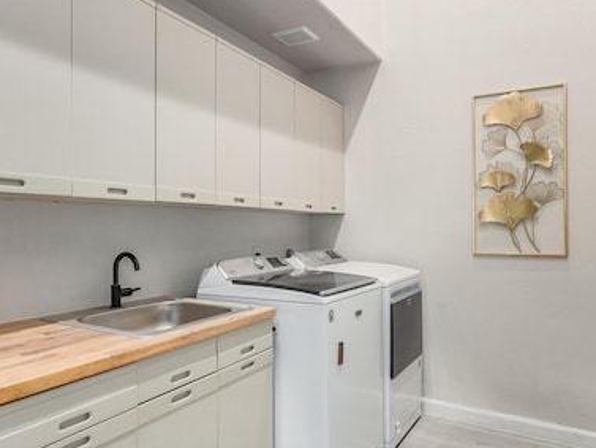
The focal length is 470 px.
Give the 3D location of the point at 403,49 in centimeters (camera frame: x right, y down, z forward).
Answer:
(71, -120, 335)

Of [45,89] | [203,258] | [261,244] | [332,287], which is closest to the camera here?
[45,89]

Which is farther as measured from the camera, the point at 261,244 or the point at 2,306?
the point at 261,244

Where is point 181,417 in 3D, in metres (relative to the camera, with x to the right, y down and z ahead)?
(-0.38, 0.62, 1.47)

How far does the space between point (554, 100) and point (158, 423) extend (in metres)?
2.81

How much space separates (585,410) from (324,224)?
1943 millimetres

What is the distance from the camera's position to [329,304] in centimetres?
201

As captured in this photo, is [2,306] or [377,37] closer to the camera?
[2,306]

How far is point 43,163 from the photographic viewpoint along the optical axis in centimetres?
135

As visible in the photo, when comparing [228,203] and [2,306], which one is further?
[228,203]

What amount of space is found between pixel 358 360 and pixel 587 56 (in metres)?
2.19

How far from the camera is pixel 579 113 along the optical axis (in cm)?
290

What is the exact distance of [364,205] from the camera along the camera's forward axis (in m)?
3.45

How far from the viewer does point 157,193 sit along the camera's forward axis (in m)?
1.78

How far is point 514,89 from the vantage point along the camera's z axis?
3.04m

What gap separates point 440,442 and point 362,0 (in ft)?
8.90

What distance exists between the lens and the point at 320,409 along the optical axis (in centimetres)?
197

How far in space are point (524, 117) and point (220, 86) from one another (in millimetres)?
1909

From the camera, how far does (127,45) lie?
1.64 meters

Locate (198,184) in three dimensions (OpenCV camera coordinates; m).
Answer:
(-0.43, -0.17, 1.98)

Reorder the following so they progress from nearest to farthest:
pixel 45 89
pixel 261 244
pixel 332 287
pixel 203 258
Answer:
1. pixel 45 89
2. pixel 332 287
3. pixel 203 258
4. pixel 261 244

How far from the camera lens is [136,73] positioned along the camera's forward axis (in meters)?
1.68

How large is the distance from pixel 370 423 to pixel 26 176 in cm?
194
